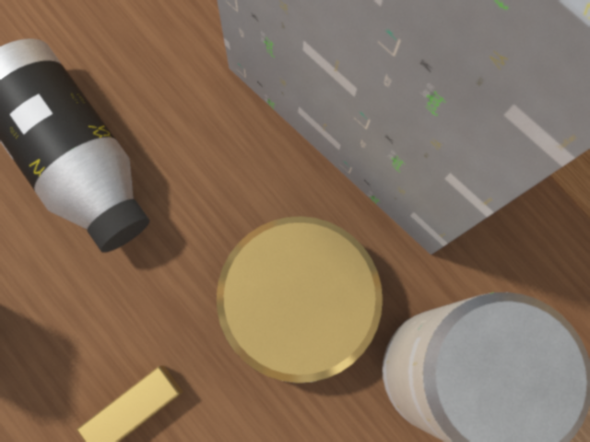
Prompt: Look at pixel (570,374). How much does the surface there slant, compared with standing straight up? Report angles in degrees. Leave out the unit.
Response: 90

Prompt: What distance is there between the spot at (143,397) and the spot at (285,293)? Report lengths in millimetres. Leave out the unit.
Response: 91

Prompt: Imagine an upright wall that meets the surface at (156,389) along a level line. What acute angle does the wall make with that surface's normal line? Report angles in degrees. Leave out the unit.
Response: 0

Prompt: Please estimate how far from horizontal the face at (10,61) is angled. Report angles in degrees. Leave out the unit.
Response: 12

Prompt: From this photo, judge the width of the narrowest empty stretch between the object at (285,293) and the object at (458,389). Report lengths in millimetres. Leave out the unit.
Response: 11

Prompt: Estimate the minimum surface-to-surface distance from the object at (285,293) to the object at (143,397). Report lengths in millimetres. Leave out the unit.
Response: 36

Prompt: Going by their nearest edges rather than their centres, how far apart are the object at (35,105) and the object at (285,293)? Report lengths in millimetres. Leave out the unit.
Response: 47

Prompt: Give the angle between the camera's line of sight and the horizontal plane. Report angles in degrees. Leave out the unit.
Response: 79

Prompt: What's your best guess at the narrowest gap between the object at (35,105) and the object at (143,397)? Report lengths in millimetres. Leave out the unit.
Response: 66

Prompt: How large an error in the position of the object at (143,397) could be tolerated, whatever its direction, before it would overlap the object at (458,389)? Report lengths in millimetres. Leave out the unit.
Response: 108

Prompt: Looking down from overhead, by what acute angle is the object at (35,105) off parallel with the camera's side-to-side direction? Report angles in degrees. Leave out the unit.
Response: 54

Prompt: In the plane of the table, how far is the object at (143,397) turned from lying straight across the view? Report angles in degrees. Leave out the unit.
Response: 38

